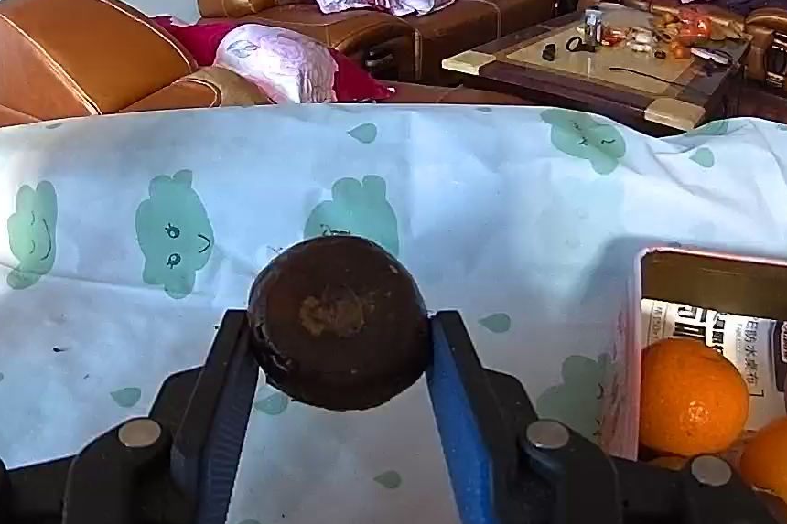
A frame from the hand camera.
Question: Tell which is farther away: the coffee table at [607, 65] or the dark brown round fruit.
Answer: the coffee table

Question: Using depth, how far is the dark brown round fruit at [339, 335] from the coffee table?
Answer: ~67 in

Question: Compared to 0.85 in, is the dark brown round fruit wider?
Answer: yes

